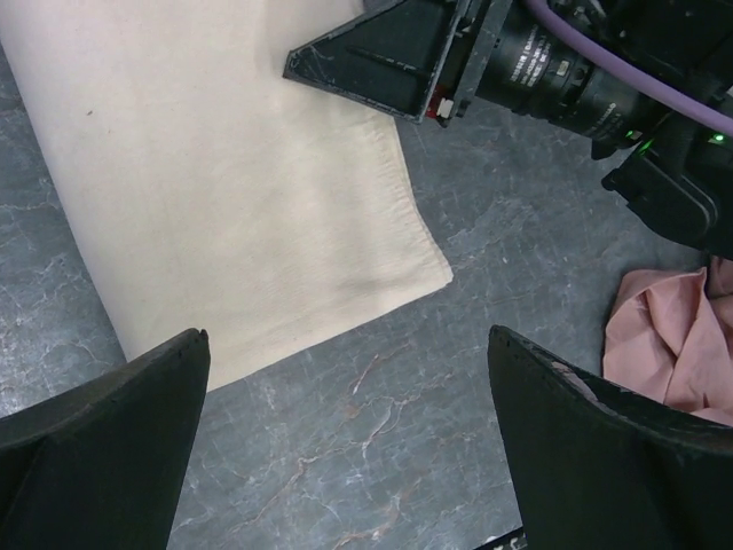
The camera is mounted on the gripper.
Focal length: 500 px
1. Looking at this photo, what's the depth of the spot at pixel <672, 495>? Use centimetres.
About 6.4 centimetres.
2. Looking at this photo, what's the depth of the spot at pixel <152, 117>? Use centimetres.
About 25.6 centimetres.
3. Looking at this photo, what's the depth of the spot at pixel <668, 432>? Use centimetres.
About 7.4 centimetres.
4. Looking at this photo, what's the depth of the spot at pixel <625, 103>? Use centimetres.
About 25.5 centimetres.
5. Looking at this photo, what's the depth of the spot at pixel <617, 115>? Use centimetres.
About 26.0 centimetres.
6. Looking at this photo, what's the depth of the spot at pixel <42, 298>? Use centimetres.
About 26.0 centimetres.
